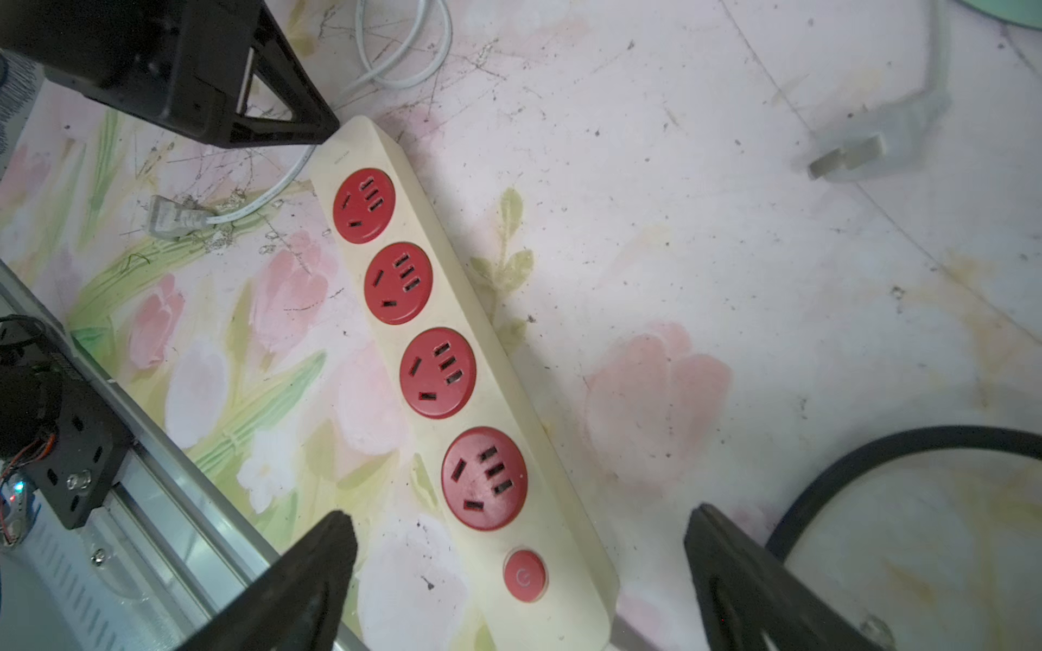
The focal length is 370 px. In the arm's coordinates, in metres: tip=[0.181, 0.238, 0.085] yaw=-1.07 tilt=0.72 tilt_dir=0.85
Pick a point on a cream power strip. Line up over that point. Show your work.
Cream power strip: pixel (540, 573)
Spot straight below the gripper: (554, 484)
Gap right in the picture ≈ -0.006 m
Gap up in the picture ≈ -0.029 m
Picture right, in the arm's axes = (cos(yaw), sin(yaw)) = (cos(-1.07), sin(-1.07)) = (0.480, -0.877)
Picture up, in the arm's axes = (-sin(yaw), cos(yaw)) = (0.877, 0.480)
Move = gap right * picture right + gap up * picture up = -0.006 * (0.480, -0.877) + (-0.029) * (0.877, 0.480) = (-0.028, -0.009) m
New position = tip + move = (0.181, 0.238) + (-0.028, -0.009) = (0.153, 0.229) m
Length of the move = sqrt((-0.028)^2 + (-0.009)^2) = 0.029 m
Lined up to begin with (within 0.02 m)? 0.029 >= 0.02, so no
